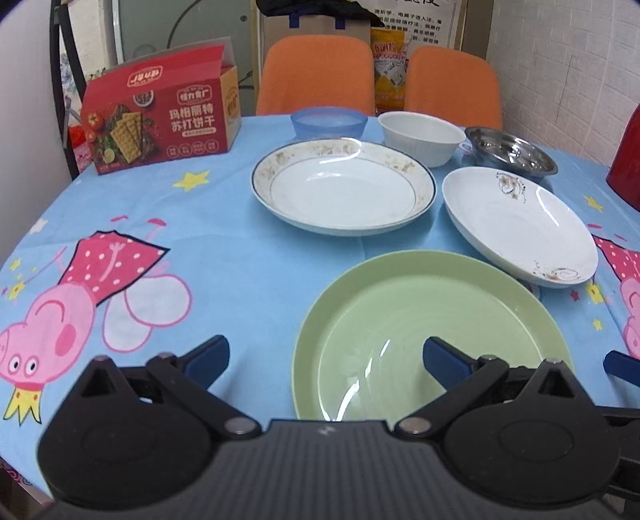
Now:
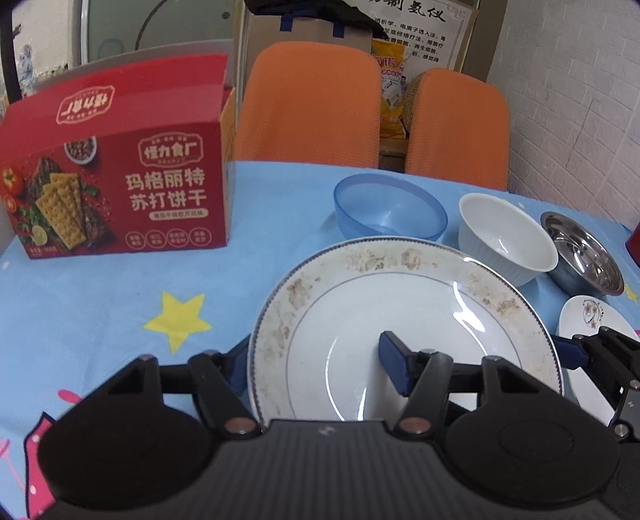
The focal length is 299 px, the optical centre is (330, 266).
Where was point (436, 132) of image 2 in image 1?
[428, 100]
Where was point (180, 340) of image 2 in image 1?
[190, 187]
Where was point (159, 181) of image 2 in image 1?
[188, 113]
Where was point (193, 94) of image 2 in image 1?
[206, 66]
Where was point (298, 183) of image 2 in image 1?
[282, 123]
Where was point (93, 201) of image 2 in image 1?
[148, 127]
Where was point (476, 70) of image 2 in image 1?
[474, 48]
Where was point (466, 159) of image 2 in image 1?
[459, 122]
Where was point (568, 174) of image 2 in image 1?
[558, 130]
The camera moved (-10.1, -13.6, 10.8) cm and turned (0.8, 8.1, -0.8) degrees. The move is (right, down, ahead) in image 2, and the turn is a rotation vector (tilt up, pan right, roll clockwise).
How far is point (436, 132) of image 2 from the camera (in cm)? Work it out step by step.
Match in image 1: (428, 100)
Lens distortion: too large to triangulate
Depth by eye ≈ 75.6 cm
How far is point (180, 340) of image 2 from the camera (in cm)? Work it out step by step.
Match in image 1: (190, 187)
Lens distortion: too large to triangulate
Depth by eye ≈ 17.3 cm
